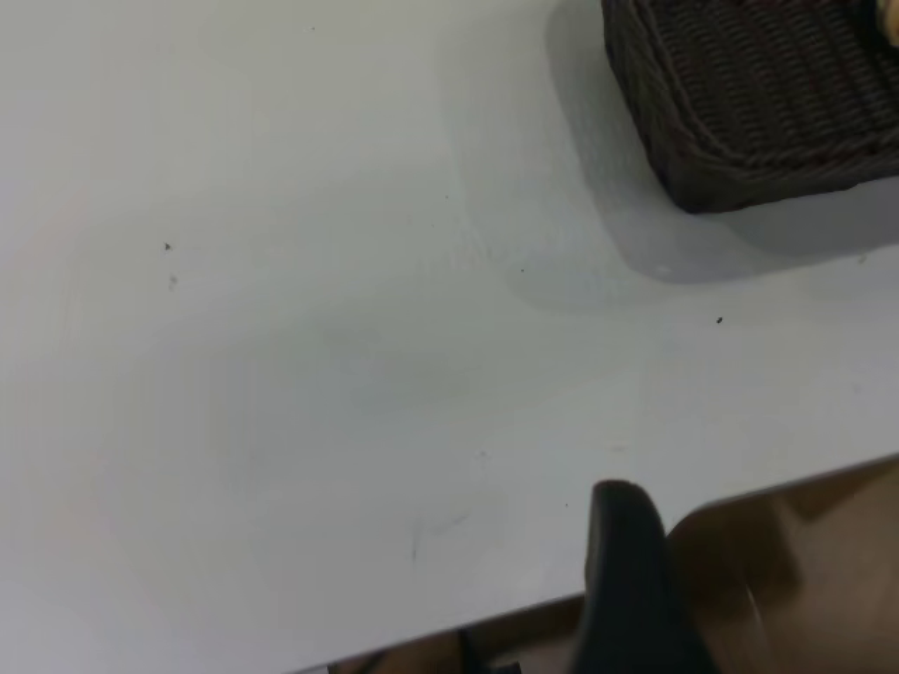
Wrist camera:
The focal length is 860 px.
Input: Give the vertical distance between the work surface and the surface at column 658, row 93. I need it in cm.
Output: 9.4 cm
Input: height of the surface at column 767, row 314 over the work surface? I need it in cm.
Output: 0.0 cm
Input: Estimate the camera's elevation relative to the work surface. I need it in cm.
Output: 41.4 cm
